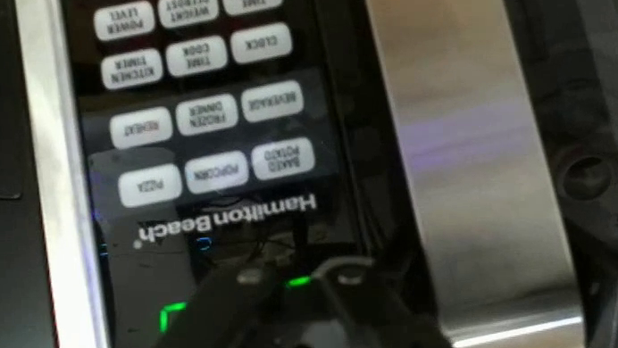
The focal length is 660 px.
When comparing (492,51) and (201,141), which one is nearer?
(492,51)

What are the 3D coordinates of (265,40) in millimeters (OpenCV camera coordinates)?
(-12, -38, 190)

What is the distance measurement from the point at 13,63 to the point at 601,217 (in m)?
0.28

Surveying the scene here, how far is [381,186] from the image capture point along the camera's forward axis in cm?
18.0

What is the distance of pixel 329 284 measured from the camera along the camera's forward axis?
12.2cm

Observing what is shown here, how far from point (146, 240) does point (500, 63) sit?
0.346 ft

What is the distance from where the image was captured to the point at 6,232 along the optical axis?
0.31 m

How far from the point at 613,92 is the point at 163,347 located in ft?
0.46

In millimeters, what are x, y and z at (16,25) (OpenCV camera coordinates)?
(-87, -45, 204)

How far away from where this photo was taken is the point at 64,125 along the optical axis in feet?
0.64

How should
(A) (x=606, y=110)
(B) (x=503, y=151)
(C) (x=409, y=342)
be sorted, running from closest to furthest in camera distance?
1. (C) (x=409, y=342)
2. (B) (x=503, y=151)
3. (A) (x=606, y=110)

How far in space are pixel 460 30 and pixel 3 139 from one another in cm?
25.2

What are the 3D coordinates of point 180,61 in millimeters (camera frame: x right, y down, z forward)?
(-36, -32, 191)

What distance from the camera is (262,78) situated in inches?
7.41

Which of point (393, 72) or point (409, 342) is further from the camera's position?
point (393, 72)

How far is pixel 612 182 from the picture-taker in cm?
17.1

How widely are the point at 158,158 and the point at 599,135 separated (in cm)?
12.3

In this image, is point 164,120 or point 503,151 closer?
point 503,151

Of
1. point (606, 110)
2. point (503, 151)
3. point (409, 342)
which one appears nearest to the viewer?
point (409, 342)

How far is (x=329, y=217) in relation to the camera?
180 mm

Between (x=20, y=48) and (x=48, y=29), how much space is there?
0.037 feet

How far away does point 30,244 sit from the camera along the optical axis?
1.048 feet

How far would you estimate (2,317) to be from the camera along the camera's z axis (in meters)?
0.30
